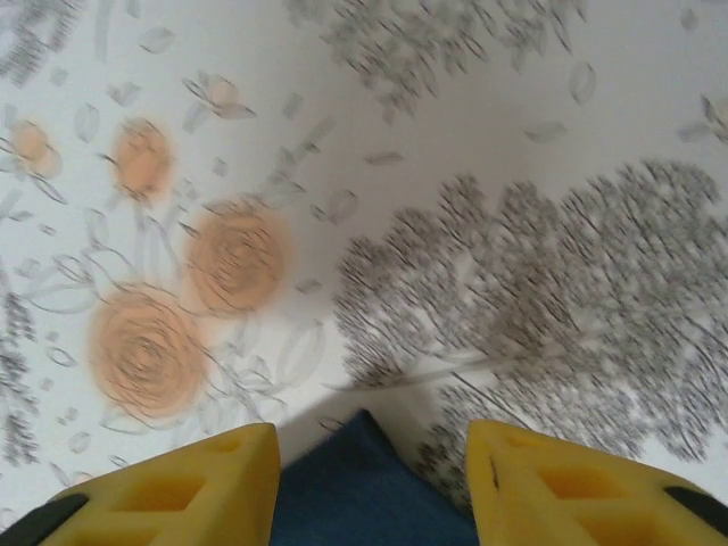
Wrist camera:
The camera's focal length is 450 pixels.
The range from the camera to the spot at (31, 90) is 5.0 in.
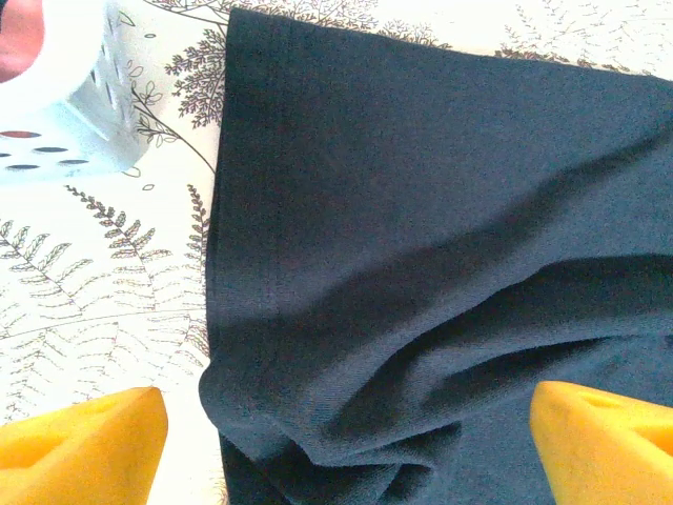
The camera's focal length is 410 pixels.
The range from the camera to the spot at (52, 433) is 2.8 in.
